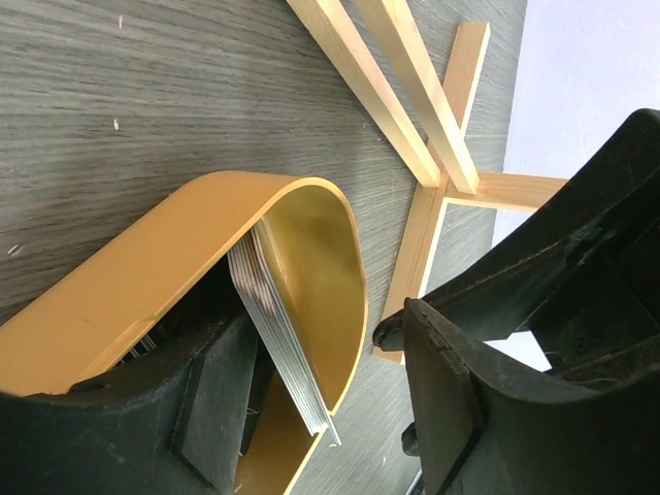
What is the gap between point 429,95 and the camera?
0.670ft

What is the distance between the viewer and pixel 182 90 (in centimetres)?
14.2

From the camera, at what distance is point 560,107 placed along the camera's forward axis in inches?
23.16

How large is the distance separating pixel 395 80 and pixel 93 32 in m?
0.19

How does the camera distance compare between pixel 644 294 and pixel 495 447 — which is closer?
pixel 495 447

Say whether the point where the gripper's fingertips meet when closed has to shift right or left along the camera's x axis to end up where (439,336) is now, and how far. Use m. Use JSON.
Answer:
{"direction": "right", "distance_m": 0.026}

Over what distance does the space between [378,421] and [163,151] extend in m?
0.29

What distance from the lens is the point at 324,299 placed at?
0.19m

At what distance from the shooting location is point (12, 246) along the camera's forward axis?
10.8cm

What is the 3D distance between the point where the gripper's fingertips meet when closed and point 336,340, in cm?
4.3

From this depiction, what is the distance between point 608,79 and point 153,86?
60.9 cm

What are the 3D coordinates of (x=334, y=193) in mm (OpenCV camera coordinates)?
(2, -18, 149)

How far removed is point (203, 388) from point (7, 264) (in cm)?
6.2

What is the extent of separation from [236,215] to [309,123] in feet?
0.32

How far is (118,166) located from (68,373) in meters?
0.06

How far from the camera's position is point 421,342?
0.11m

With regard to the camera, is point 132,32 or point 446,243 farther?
point 446,243

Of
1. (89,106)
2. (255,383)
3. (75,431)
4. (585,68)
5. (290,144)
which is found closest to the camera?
(75,431)

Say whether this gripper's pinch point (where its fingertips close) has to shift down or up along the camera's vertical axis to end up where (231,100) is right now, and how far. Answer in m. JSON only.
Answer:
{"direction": "up", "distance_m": 0.071}

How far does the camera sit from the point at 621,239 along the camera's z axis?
0.507ft

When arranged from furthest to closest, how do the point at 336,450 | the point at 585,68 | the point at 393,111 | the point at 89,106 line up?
the point at 585,68 → the point at 336,450 → the point at 393,111 → the point at 89,106

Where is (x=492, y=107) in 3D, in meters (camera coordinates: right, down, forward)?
(0.184, -0.158, 0.502)

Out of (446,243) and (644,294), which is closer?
(644,294)

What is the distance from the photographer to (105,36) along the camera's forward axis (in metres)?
0.12

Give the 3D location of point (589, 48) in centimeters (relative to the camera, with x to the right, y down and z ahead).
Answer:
(33.0, -25.3, 56.0)

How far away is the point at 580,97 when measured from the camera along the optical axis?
575mm

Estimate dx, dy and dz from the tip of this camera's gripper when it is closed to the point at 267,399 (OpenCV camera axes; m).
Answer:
(-0.025, 0.043, 0.031)
